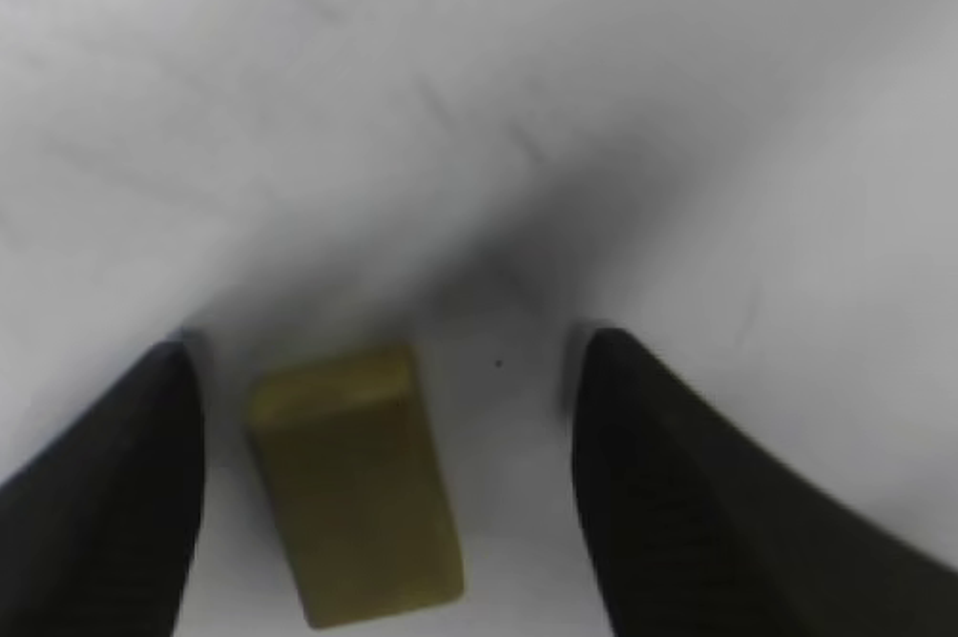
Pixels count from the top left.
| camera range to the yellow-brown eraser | 11.6 centimeters |
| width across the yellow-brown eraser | 2.2 centimeters |
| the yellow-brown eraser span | 3.5 centimeters |
